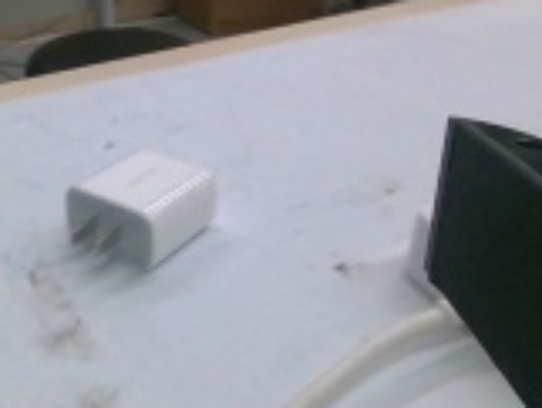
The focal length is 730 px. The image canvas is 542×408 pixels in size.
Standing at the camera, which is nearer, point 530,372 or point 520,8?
point 530,372

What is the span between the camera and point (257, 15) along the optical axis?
283.8 cm

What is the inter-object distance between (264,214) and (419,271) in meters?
0.078

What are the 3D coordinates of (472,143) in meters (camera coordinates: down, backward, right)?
(-0.009, -0.109, 0.027)

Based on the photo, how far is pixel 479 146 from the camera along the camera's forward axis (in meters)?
0.106

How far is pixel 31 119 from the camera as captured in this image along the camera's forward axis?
0.425 meters

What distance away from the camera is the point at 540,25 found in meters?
0.656

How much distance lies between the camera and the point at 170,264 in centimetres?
30.9

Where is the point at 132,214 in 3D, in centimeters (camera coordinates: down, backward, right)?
(0.4, -29.2, -5.6)

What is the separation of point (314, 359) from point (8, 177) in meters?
0.188

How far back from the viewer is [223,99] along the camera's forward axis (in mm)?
472

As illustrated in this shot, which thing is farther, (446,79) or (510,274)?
(446,79)

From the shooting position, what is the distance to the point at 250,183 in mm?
377

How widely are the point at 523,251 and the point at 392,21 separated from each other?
1.884 ft

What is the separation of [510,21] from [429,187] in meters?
0.331

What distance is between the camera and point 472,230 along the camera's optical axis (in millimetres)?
109

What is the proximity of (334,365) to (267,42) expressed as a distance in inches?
14.93

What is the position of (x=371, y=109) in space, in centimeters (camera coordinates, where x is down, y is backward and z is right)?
(-5.9, -47.2, 6.0)

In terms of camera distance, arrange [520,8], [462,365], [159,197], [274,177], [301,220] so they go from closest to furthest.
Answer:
[462,365]
[159,197]
[301,220]
[274,177]
[520,8]

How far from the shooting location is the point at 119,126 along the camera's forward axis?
1.393ft

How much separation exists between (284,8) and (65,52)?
1.813m

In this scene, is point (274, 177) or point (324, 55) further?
point (324, 55)

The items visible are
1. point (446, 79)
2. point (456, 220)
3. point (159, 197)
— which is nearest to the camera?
point (456, 220)
